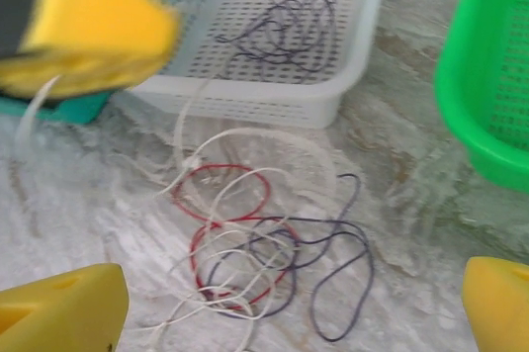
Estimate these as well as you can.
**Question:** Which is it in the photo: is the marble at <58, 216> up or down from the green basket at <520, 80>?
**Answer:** Down.

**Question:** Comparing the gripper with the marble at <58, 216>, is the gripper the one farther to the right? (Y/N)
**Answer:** Y.

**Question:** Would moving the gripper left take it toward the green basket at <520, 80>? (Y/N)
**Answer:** N.

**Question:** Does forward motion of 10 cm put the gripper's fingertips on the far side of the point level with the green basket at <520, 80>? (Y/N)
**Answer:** N.

